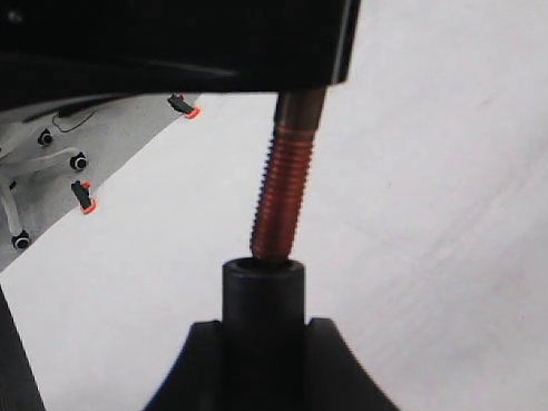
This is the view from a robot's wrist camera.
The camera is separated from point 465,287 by 38.1 cm.
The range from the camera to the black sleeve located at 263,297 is 10.5 cm.
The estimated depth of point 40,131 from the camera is 242.3 cm.
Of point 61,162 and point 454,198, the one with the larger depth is point 61,162.
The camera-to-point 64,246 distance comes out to 61.7 cm.
